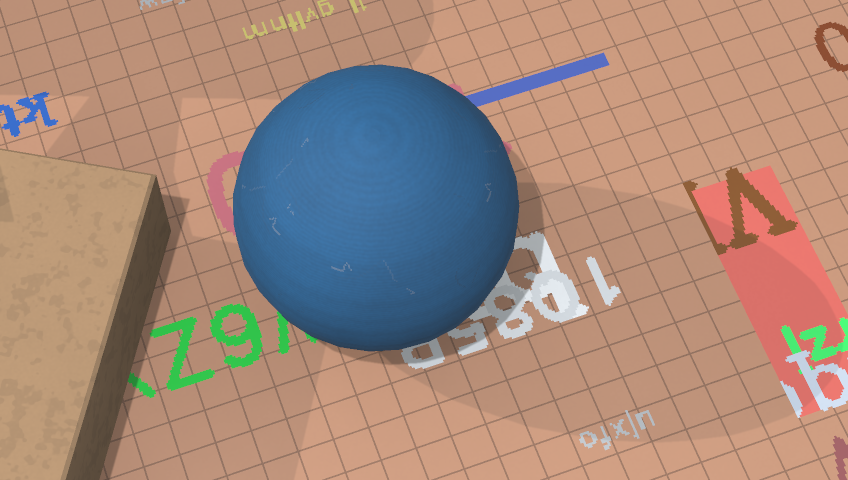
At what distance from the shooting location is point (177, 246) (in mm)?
424

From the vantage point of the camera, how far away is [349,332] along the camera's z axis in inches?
14.93

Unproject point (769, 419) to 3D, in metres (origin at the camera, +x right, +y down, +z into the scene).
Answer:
(0.075, 0.039, 0.404)

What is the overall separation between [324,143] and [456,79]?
0.274 feet

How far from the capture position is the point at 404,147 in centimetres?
36.7

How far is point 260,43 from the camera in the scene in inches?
17.70

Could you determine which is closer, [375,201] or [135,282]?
[375,201]

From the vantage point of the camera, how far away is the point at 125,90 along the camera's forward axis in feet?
1.456

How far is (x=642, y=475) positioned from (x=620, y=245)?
0.056 m

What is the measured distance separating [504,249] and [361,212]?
0.117ft

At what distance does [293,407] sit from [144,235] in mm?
50

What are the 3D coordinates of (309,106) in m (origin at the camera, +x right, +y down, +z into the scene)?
(-0.023, -0.027, 0.376)

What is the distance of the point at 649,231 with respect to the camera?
0.426m

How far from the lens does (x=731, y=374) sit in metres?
0.409

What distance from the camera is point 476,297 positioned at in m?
0.383

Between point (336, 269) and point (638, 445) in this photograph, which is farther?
point (638, 445)

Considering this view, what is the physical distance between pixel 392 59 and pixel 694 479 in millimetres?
125

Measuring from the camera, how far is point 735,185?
431mm

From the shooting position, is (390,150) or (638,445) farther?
(638,445)

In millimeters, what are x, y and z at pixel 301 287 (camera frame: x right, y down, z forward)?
(-25, 10, 373)
